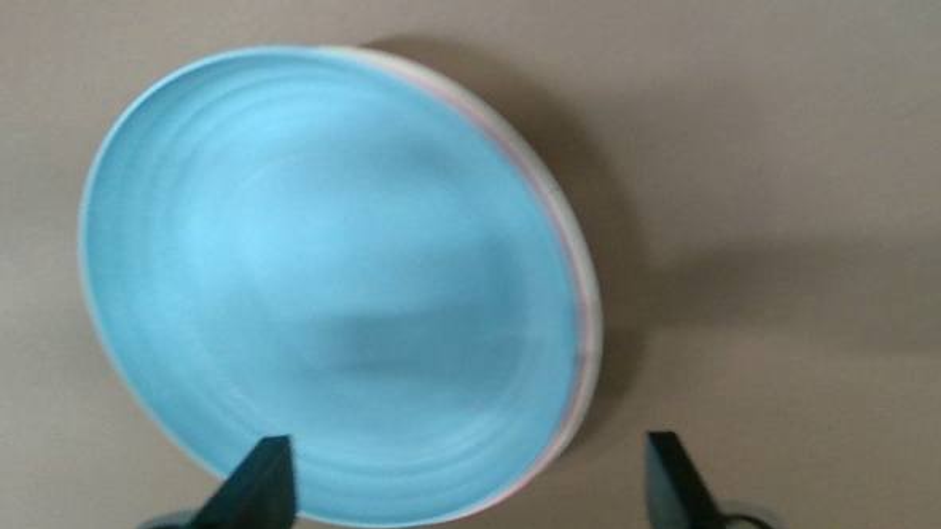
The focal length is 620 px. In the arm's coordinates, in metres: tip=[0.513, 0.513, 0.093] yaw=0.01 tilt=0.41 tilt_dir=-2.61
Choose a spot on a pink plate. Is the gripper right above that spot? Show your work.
Pink plate: at (589, 330)
Going straight down, the gripper lands at: (548, 328)
Error right in the image: about 0.016 m
Error up in the image: about 0.004 m
Image right, in the arm's axes = (cos(yaw), sin(yaw)) = (cos(0.01), sin(0.01)) = (1.000, 0.010)
Image up, in the arm's axes = (-sin(yaw), cos(yaw)) = (-0.010, 1.000)
Move = error right * image right + error up * image up = 0.016 * (1.000, 0.010) + 0.004 * (-0.010, 1.000) = (0.016, 0.004) m
Target = tip + move = (0.513, 0.513) + (0.016, 0.004) = (0.529, 0.517) m
Distance to move = sqrt(0.016^2 + 0.004^2) = 0.016 m
Lined up (within 0.02 m)? 0.016 < 0.02, so yes
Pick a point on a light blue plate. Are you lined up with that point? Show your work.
Light blue plate: at (328, 289)
Going straight down, the gripper lands at: (548, 328)
Error right in the image: about -0.094 m
Error up in the image: about 0.003 m
Image right, in the arm's axes = (cos(yaw), sin(yaw)) = (cos(0.01), sin(0.01)) = (1.000, 0.010)
Image up, in the arm's axes = (-sin(yaw), cos(yaw)) = (-0.010, 1.000)
Move = error right * image right + error up * image up = -0.094 * (1.000, 0.010) + 0.003 * (-0.010, 1.000) = (-0.094, 0.002) m
Target = tip + move = (0.513, 0.513) + (-0.094, 0.002) = (0.419, 0.515) m
Distance to move = sqrt((-0.094)^2 + 0.002^2) = 0.094 m
Lined up (within 0.02 m)? 0.094 >= 0.02, so no
